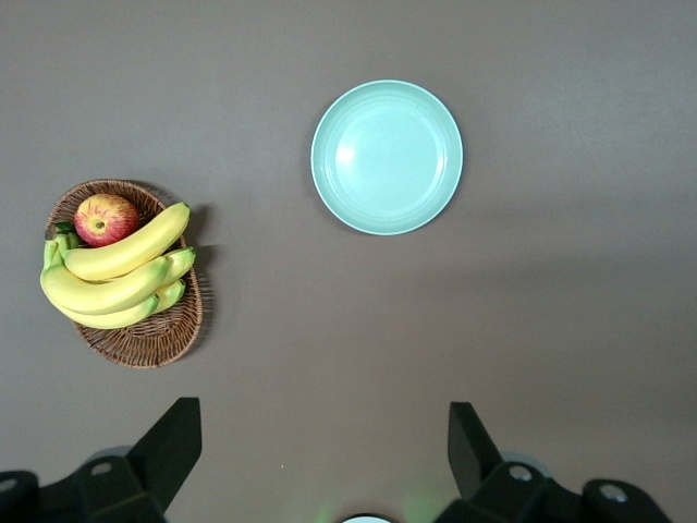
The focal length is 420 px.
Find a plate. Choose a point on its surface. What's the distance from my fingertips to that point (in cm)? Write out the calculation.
Where the fingertips would meet: at (325, 425), depth ≈ 16.4 cm
Plate: at (388, 155), depth ≈ 57.1 cm
Ahead = object depth - fingertip depth = 57.1 - 16.4 = 40.7 cm
Right of the fingertips ≈ 5.9 cm
Down from the fingertips ≈ -21.2 cm
Total distance = √(ahead² + right² + down²) = √(40.7² + 5.9² + (-21.2)²) = 46.3 cm
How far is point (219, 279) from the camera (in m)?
0.625
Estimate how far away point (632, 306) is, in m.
0.603
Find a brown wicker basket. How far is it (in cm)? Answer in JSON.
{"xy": [158, 340], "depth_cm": 64.1}
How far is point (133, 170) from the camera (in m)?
0.597
